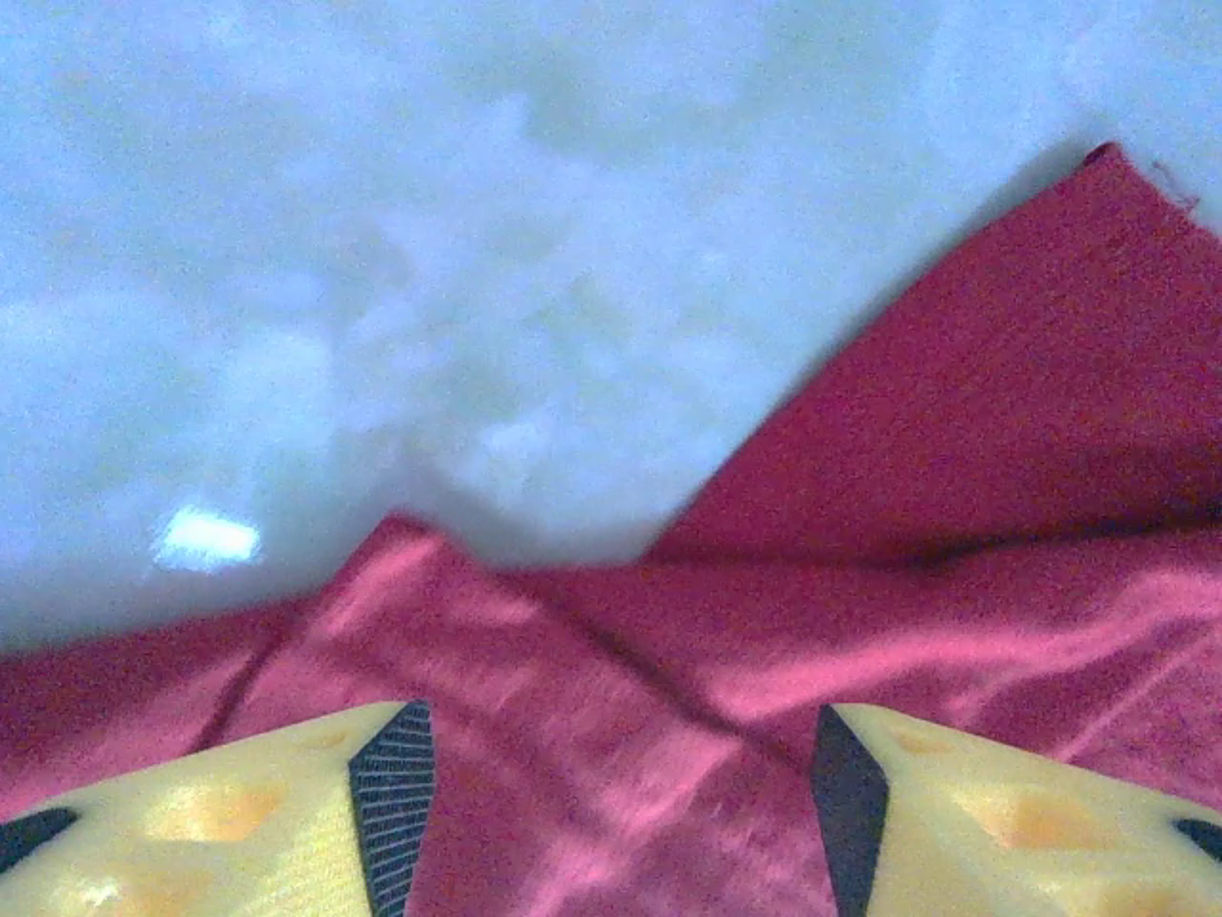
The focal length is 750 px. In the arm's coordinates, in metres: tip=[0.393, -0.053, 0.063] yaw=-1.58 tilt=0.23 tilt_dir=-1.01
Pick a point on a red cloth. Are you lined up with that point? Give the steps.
Red cloth: at (625, 711)
Where the gripper would land: (572, 520)
Error right in the image ≈ 0.010 m
Error up in the image ≈ -0.044 m
Image right, in the arm's axes = (cos(yaw), sin(yaw)) = (cos(-1.58), sin(-1.58)) = (-0.009, -1.000)
Image up, in the arm's axes = (-sin(yaw), cos(yaw)) = (1.000, -0.009)
Move = error right × image right + error up × image up = 0.010 × (-0.009, -1.000) + (-0.044) × (1.000, -0.009) = (-0.044, -0.010) m
Target = tip + move = (0.393, -0.053) + (-0.044, -0.010) = (0.349, -0.063) m
Distance to move = √((-0.044)² + (-0.010)²) = 0.045 m
Lined up (within 0.02 m)? 0.045 ≥ 0.02, so no
